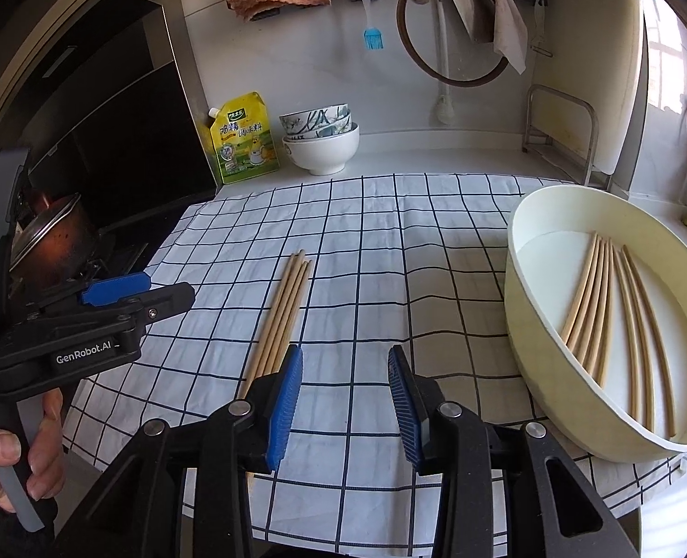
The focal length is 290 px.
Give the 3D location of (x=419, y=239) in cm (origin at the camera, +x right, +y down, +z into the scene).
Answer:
(8.5, -4.4, 31.4)

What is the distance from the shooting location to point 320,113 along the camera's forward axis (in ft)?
1.279

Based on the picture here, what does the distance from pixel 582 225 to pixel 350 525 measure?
377 mm

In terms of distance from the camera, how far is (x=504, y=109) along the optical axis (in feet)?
1.526

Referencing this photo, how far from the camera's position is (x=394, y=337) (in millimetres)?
230

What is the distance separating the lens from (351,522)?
0.130m

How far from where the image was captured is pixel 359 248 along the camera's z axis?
0.321m

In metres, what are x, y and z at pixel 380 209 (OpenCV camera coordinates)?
(0.050, -0.094, 0.376)

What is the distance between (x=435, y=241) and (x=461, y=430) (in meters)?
0.268

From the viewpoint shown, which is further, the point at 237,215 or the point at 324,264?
the point at 237,215

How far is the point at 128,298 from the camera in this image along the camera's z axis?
0.117 metres

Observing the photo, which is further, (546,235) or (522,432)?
(546,235)

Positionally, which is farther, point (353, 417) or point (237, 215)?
point (237, 215)

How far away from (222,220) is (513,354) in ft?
1.399

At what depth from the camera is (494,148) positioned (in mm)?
523

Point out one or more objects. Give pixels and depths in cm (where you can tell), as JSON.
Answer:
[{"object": "pot", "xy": [51, 245]}, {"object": "cream round basin", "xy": [530, 344], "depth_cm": 15.0}, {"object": "metal rack", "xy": [562, 128], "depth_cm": 36.2}]

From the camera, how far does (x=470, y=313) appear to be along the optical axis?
0.766ft

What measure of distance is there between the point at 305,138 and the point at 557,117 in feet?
1.552
